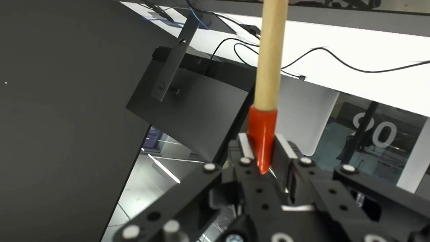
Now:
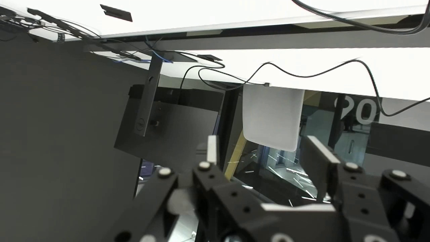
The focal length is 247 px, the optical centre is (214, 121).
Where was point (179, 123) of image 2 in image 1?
[202, 95]
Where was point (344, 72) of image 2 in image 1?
[411, 76]
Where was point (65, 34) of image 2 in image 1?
out of view
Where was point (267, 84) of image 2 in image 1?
[303, 77]
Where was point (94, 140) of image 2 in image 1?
[106, 97]
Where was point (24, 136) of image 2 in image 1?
[37, 75]
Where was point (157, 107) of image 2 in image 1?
[181, 74]
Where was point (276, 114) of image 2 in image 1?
[301, 113]
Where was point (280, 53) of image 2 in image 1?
[345, 35]
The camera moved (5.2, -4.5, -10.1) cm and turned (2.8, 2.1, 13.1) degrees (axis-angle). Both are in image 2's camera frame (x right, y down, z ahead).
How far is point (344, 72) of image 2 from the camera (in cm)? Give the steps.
In image 1: (411, 76)
Lens distortion: small
Corrected for the turn = (411, 76) rotated by (-2.8, -2.1, -13.1) degrees = (381, 49)
Parallax in x = 381 - 344 = 37 px
Pixels from centre = 381 - 214 = 167 px
Depth = (focal length * move right - pixels from centre * move ahead) / parallax = (247 * 5.2 - 167 * (-10.1)) / 37 = (1284.4 - (-1686.7)) / 37 = 2971.1 / 37 = 80.3 cm
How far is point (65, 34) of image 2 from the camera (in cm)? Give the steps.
In image 1: out of view, so can't triangulate
Depth ~ 111.0 cm
